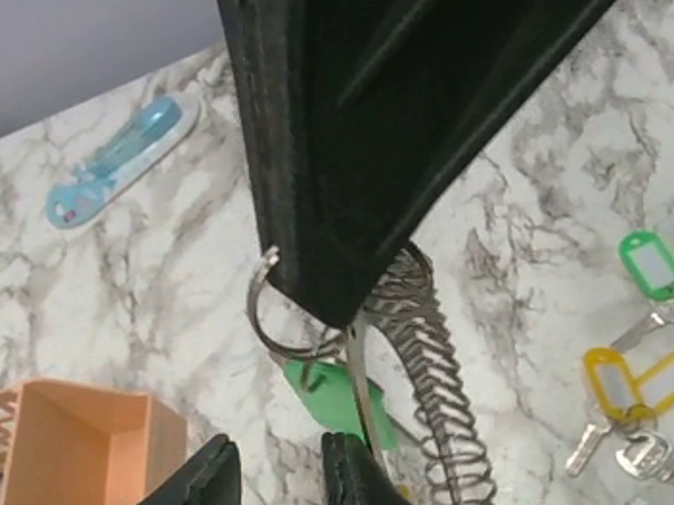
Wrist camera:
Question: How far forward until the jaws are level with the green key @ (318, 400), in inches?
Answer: 0.4

